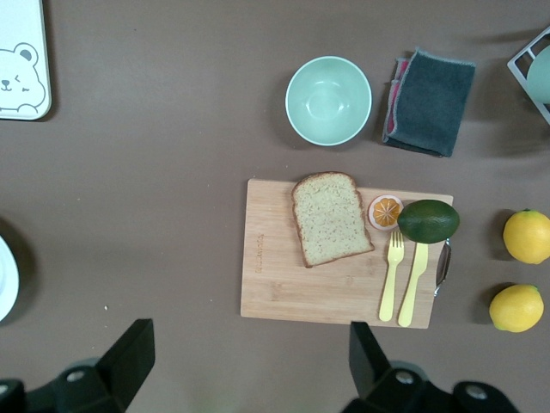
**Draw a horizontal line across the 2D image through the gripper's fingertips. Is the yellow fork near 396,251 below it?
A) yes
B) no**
B)

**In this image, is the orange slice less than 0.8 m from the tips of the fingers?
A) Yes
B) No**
A)

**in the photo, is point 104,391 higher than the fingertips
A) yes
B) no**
B)

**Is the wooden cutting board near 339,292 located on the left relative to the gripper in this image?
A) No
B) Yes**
A)

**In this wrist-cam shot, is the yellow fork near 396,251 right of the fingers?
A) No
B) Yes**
B)

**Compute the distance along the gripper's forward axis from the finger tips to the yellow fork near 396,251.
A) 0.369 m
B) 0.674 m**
A)

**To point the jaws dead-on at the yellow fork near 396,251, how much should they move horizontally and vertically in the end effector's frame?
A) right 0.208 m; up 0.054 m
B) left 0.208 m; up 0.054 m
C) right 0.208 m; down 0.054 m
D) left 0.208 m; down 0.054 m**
C)

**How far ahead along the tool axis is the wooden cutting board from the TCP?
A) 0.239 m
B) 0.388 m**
B)

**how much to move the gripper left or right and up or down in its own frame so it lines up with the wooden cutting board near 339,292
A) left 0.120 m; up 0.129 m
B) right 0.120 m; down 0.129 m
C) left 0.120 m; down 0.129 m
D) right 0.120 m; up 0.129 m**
B)

